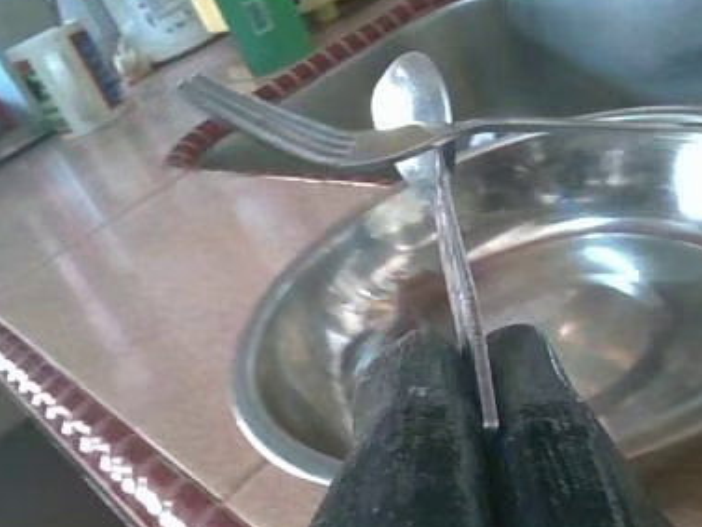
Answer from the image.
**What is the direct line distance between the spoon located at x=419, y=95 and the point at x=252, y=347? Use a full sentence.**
From the spoon located at x=419, y=95 to the point at x=252, y=347 it is 7.5 centimeters.

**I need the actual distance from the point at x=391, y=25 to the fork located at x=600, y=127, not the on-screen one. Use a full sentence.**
Between the point at x=391, y=25 and the fork located at x=600, y=127, the distance is 48.7 centimeters.

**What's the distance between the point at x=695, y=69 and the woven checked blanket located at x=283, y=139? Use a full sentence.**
There isn't a woven checked blanket in this view.

